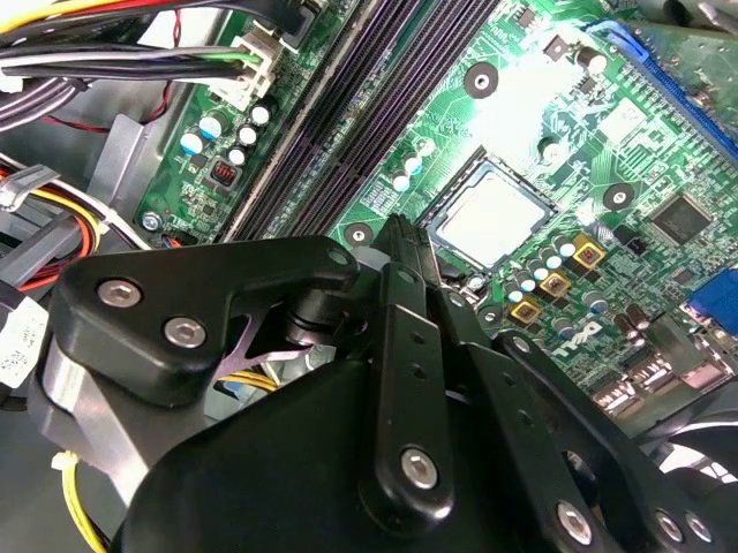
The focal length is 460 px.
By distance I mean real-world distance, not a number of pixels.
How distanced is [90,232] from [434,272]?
0.415 ft

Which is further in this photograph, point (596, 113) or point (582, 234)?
point (582, 234)

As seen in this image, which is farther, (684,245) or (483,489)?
(684,245)

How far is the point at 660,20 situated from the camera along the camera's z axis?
4.92 inches

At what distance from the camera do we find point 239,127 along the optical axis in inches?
6.15

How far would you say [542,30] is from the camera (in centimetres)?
14.9

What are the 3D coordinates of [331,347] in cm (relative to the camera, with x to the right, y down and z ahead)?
(-0.9, 1.8, 11.3)

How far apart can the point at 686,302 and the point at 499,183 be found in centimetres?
11.4

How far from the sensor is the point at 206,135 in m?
0.160

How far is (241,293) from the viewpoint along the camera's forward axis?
88 millimetres

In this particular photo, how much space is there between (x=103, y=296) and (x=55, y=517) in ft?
0.617

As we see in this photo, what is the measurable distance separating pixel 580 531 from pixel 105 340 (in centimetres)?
7.4

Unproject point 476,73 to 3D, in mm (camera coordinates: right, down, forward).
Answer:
(38, -70, 157)

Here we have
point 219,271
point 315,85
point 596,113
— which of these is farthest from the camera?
point 596,113

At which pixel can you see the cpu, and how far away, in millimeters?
[490, 212], 180 millimeters

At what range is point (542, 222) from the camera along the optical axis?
183 millimetres

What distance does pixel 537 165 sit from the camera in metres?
0.175

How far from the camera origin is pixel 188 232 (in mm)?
191
